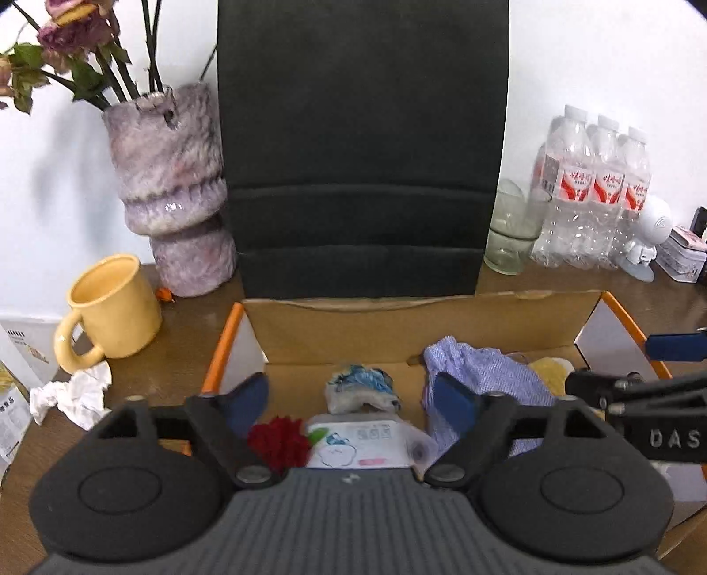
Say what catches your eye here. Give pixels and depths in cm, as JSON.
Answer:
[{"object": "purple pouch", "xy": [482, 376], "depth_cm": 21.8}, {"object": "yellow mug", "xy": [111, 310], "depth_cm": 26.3}, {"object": "red flower", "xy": [279, 442], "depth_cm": 17.6}, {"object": "wipes pack", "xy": [367, 442], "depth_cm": 18.4}, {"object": "black paper bag", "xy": [363, 155], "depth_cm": 27.6}, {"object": "purple vase", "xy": [168, 190], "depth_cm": 28.1}]

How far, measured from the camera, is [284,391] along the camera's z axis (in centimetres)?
26.9

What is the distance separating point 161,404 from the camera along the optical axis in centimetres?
25.3

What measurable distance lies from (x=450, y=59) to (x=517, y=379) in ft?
0.85

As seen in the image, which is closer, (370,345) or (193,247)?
(370,345)

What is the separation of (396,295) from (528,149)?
27.5cm

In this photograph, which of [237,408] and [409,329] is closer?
[237,408]

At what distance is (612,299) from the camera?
9.38 inches

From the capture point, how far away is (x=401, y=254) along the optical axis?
1.093 ft

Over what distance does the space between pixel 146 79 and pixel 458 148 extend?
1.023 feet

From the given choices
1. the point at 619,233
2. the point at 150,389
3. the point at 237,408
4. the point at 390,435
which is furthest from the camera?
the point at 619,233

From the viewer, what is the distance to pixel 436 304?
25.3 cm

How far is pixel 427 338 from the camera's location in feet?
0.90

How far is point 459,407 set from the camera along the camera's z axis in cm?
11.7

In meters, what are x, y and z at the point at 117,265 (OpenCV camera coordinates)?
(-0.276, -0.037, 0.315)

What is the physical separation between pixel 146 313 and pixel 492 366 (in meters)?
0.34

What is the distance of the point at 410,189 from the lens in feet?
0.96

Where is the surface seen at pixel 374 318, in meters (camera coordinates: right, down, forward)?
(0.017, 0.018, 0.260)
